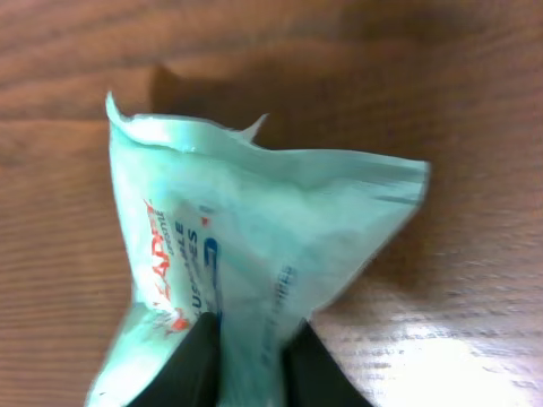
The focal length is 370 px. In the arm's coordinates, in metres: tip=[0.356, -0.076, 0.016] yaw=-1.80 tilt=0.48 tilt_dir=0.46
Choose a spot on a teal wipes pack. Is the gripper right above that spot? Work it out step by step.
Teal wipes pack: pixel (257, 224)
Going straight down, the gripper lands at: (268, 300)
Gap right in the picture ≈ -0.001 m
Gap up in the picture ≈ 0.026 m
Picture right, in the arm's axes = (cos(yaw), sin(yaw)) = (cos(-1.80), sin(-1.80)) = (-0.227, -0.974)
Picture up, in the arm's axes = (-sin(yaw), cos(yaw)) = (0.974, -0.227)
Move = gap right × picture right + gap up × picture up = -0.001 × (-0.227, -0.974) + 0.026 × (0.974, -0.227) = (0.026, -0.005) m
Goal = tip + move = (0.356, -0.076) + (0.026, -0.005) = (0.382, -0.081) m
Length of the move = √(0.026² + (-0.005)²) = 0.026 m
Lined up (within 0.02 m)? 0.026 ≥ 0.02, so no
